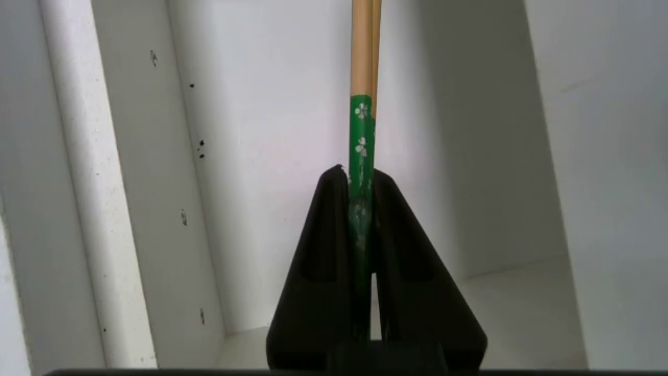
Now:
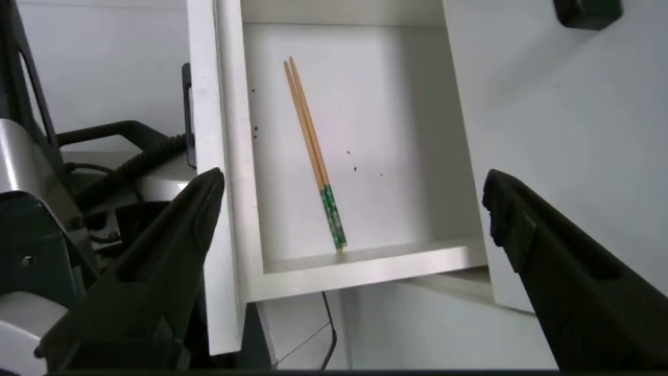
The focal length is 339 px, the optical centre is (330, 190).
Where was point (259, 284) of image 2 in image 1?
out of view
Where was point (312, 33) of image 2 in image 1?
out of view
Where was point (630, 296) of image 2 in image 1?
on the gripper
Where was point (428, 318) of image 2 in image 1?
out of view
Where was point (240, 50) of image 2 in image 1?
[79, 43]
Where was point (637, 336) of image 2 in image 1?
on the gripper
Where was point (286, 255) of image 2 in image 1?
[256, 325]
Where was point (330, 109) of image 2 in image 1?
[305, 103]
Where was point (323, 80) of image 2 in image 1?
[291, 59]
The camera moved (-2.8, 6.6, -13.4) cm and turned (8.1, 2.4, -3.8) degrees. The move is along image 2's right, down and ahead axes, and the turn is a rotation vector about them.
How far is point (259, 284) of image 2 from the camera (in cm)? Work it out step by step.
Match in image 1: out of view, so can't triangulate
Estimated depth ≈ 23.7 cm
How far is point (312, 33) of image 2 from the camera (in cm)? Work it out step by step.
Match in image 1: out of view, so can't triangulate
Estimated depth ≈ 41.6 cm
